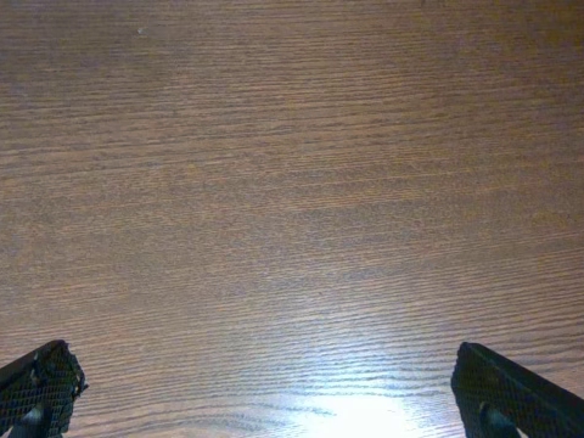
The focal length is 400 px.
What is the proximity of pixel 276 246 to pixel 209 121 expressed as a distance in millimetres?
88

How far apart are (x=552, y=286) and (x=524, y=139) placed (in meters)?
0.107

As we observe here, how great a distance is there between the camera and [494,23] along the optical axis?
11.28 inches

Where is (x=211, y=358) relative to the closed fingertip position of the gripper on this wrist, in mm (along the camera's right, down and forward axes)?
(-43, 51, 146)

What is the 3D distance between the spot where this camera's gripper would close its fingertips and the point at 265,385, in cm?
16.9

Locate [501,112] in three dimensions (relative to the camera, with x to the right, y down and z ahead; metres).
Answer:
(0.147, -0.075, 0.287)

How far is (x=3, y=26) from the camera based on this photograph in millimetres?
214

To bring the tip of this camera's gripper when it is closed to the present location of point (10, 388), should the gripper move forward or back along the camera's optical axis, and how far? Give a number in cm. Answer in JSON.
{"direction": "back", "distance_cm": 2.7}

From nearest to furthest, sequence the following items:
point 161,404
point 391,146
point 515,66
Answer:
point 161,404 < point 391,146 < point 515,66

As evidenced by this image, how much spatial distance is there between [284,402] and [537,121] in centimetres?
26.2

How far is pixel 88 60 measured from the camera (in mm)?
225

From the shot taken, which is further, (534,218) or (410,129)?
(534,218)

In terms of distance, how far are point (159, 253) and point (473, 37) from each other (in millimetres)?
258

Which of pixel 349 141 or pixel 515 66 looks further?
pixel 515 66

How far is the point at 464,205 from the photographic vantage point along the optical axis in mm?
280

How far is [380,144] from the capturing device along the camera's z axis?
26.6cm

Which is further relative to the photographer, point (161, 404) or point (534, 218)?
point (534, 218)

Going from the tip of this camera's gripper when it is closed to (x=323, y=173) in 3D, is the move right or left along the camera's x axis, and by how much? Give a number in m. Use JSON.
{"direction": "right", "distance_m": 0.027}

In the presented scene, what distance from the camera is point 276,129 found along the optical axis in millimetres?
250

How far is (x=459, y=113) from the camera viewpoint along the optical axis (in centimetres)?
28.0

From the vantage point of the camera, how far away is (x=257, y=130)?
0.812ft

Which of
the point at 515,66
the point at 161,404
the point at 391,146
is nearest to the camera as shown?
the point at 161,404

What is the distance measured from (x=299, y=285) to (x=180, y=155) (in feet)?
0.362

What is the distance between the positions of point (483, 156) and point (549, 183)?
0.056 metres

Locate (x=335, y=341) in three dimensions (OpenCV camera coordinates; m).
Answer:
(0.027, 0.079, 0.258)

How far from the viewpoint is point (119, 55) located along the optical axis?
0.229 m

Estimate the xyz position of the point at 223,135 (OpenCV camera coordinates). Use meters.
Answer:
(-0.043, -0.052, 0.243)
